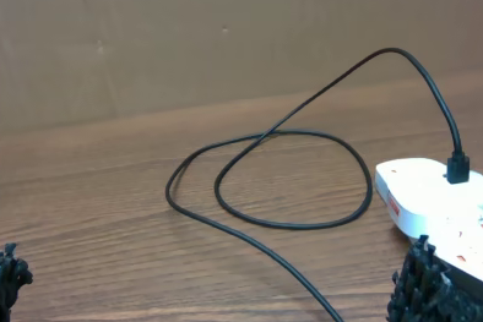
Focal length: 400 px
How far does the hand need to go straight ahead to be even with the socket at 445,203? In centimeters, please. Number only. 16.2
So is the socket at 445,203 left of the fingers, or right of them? right
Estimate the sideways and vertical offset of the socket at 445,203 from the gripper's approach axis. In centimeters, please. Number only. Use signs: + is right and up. (16.9, -10.0)
